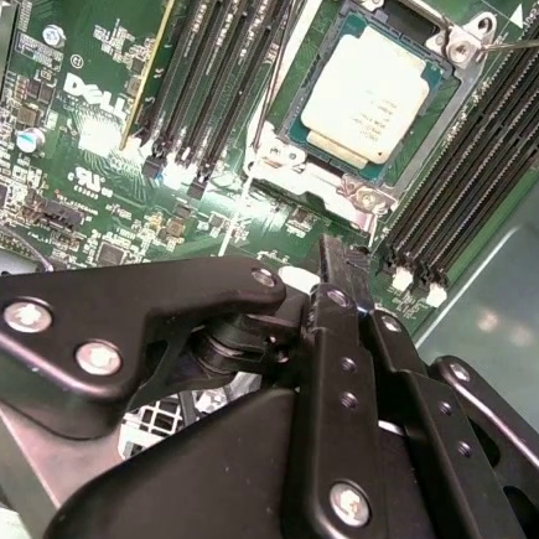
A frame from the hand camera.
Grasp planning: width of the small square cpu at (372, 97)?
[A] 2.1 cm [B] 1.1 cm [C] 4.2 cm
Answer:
[C]
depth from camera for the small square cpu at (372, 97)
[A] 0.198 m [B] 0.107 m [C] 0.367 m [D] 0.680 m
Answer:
[A]
